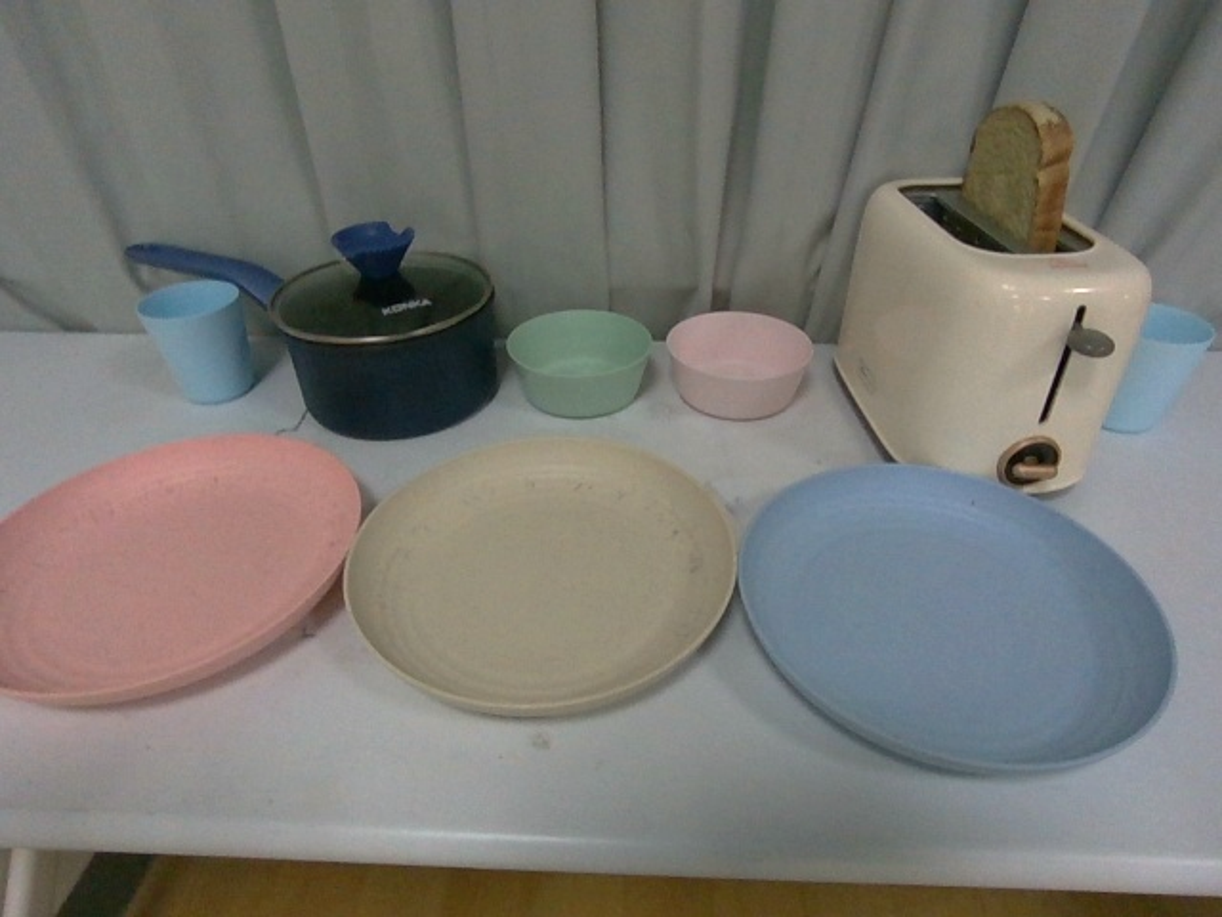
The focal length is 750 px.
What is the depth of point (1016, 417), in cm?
47.9
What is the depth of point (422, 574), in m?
0.466
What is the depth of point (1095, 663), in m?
0.397
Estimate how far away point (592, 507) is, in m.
0.511
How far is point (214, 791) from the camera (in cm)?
36.7
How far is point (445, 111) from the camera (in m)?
0.574
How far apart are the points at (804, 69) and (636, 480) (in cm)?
32.2
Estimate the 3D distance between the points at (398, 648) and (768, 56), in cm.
47.5
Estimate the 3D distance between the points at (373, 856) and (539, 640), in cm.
13.0
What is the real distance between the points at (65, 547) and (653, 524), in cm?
37.8
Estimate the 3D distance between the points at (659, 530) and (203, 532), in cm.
29.5
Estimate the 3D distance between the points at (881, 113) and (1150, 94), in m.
0.201
